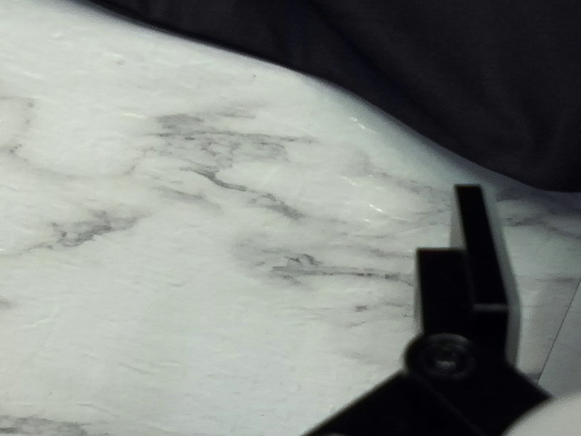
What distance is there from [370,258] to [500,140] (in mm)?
76

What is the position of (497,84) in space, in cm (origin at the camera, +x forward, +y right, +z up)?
(25.2, 6.8, 4.4)

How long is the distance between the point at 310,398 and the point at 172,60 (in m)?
0.144

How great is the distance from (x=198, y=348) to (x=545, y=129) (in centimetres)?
15.8

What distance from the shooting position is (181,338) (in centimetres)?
31.3

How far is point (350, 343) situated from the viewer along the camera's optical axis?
0.314 m

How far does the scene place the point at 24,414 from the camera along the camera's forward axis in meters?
0.324

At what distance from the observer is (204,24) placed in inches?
10.70

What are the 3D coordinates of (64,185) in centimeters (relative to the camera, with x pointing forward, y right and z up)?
(29.4, -8.1, 1.2)

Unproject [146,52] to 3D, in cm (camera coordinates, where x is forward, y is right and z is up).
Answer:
(27.9, -4.9, 5.8)

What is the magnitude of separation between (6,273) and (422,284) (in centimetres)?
21.8

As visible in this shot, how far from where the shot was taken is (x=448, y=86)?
0.258 meters

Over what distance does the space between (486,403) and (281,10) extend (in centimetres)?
20.1

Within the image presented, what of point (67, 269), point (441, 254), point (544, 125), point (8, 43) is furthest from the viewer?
point (67, 269)

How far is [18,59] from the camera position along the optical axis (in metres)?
0.280

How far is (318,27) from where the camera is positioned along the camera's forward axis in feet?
0.890

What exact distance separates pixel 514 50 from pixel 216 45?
0.336ft

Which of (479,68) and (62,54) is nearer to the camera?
(479,68)

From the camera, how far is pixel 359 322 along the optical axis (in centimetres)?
31.1

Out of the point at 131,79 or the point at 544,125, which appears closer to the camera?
the point at 544,125

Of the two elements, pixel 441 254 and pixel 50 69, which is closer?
pixel 441 254

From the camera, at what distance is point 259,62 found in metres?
0.280

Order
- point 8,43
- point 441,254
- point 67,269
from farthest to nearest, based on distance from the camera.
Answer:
point 67,269
point 8,43
point 441,254
